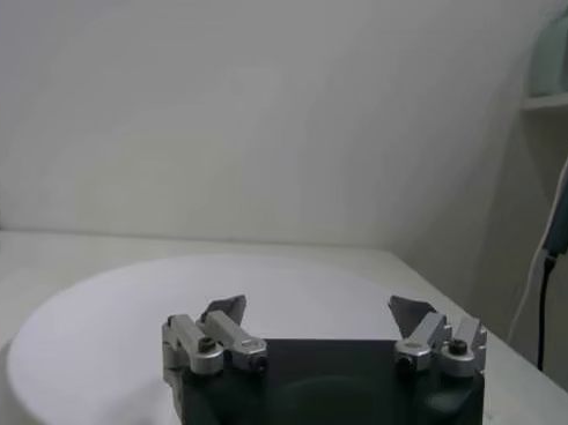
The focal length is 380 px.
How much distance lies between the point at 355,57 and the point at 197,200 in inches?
13.99

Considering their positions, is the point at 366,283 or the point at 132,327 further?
the point at 366,283

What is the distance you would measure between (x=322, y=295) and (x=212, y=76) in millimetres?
386

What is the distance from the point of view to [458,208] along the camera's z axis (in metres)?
0.704

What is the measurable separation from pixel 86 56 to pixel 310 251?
45.7 cm

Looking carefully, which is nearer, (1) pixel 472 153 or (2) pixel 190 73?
(2) pixel 190 73

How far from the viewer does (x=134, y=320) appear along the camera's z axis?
340 millimetres

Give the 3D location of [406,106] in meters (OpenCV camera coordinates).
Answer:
(0.214, -0.184, 0.650)

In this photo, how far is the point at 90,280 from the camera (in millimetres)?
360

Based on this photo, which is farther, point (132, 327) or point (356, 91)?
point (356, 91)

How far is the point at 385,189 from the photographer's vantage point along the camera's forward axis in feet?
2.226

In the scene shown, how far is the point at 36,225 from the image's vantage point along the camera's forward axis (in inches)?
24.53

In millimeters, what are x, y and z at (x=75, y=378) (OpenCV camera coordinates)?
(-131, 105, 244)

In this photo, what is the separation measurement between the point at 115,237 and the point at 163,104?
228 mm

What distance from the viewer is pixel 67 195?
617mm

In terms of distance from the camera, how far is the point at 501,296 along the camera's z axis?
0.756m

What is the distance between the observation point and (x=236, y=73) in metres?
0.603

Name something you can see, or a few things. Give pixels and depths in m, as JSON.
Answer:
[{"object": "flat white plate", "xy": [101, 334], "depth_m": 0.303}]
